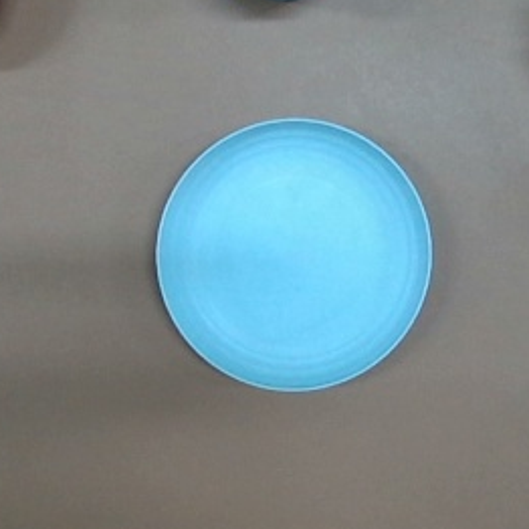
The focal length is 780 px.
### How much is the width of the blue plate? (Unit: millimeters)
About 203 millimeters.

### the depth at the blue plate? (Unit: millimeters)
About 588 millimeters.

